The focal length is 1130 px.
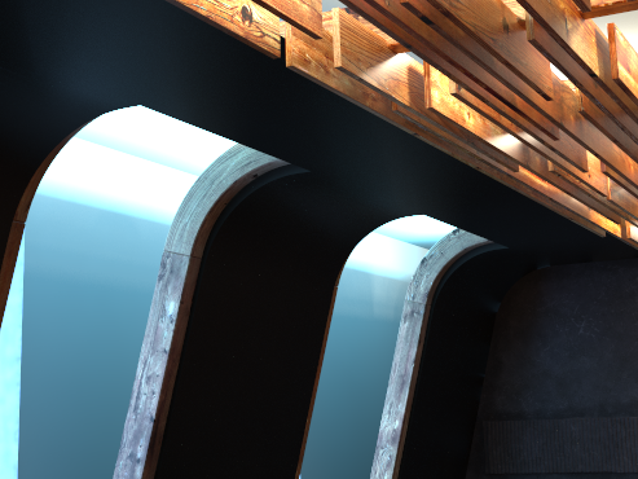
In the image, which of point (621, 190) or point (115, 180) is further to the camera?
point (115, 180)

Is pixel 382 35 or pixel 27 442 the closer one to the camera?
pixel 382 35

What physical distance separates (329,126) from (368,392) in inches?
236

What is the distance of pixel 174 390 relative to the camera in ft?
19.7

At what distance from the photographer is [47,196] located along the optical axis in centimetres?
678

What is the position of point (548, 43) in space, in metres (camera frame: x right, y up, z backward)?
(0.74, 0.64, -3.64)

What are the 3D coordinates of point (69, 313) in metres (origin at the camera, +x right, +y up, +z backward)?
(-1.50, -0.44, -6.88)

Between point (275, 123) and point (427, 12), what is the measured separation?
169cm

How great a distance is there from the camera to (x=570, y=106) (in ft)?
15.3

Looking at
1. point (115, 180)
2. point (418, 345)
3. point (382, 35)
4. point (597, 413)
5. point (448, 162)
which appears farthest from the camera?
point (597, 413)

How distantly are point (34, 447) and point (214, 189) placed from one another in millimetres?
1864

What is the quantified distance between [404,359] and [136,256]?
8.02 feet

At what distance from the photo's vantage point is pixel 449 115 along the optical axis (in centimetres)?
438

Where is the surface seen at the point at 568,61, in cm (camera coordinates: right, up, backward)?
(86, 61, -387)

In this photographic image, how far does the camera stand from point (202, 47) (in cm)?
383

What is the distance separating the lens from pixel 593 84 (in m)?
4.19

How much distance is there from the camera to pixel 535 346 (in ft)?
33.2

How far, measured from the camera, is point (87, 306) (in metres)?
7.04

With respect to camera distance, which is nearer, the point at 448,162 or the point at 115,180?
the point at 448,162

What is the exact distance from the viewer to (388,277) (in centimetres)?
1128

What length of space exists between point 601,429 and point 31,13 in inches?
293

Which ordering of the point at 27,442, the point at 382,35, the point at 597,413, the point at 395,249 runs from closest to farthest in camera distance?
the point at 382,35
the point at 27,442
the point at 597,413
the point at 395,249

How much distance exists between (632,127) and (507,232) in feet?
10.6
